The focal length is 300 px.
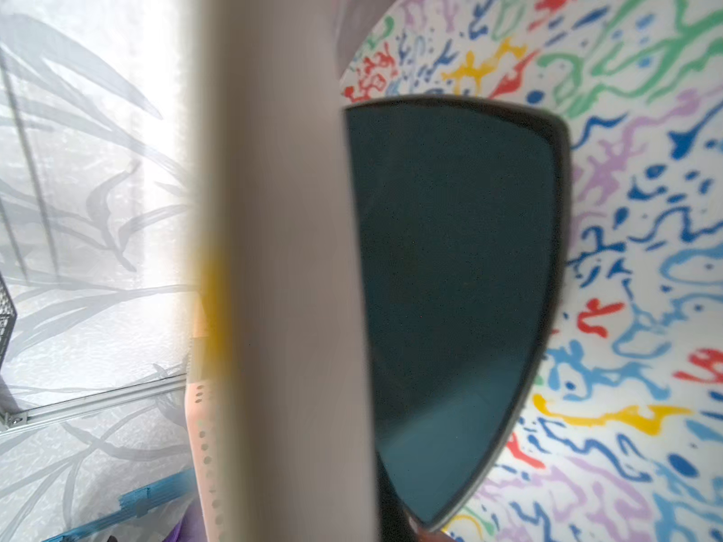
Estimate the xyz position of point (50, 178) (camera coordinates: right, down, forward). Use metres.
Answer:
(-0.389, -0.108, 0.348)

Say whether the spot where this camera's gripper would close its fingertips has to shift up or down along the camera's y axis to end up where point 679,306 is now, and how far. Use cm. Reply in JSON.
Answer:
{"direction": "up", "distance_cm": 4.2}

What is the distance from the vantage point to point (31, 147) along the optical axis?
31.9cm

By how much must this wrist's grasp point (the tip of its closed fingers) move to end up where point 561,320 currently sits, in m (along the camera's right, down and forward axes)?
(0.078, -0.034, 0.028)

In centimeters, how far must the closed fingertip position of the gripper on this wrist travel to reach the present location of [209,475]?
4.5

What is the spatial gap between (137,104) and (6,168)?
16.5cm

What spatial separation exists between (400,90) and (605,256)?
12.2 centimetres

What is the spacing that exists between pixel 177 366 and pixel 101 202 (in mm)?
534

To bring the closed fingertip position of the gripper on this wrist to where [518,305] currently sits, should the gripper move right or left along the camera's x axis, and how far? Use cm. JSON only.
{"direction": "right", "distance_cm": 6.7}

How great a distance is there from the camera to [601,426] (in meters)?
0.115

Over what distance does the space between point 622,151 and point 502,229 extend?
4.2 centimetres

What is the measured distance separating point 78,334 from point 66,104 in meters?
0.434

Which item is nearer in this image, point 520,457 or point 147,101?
point 520,457

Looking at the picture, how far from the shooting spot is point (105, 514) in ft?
1.869

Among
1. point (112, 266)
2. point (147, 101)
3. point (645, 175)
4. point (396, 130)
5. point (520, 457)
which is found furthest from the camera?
point (112, 266)

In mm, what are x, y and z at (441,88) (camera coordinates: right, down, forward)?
(38, -82, 152)

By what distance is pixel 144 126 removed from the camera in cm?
35.8

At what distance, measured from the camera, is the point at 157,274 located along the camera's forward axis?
537 mm

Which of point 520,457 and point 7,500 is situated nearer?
point 520,457

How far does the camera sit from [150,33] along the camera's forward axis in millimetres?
301

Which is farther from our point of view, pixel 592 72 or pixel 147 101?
pixel 147 101

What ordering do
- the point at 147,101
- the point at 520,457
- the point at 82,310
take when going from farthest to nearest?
the point at 82,310 → the point at 147,101 → the point at 520,457

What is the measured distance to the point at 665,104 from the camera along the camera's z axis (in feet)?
0.323

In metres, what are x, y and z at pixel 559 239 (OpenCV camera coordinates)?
(0.073, -0.011, 0.120)

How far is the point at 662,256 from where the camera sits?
101 millimetres

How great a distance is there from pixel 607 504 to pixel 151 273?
2.085 ft

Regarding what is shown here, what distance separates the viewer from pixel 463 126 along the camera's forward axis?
0.142m
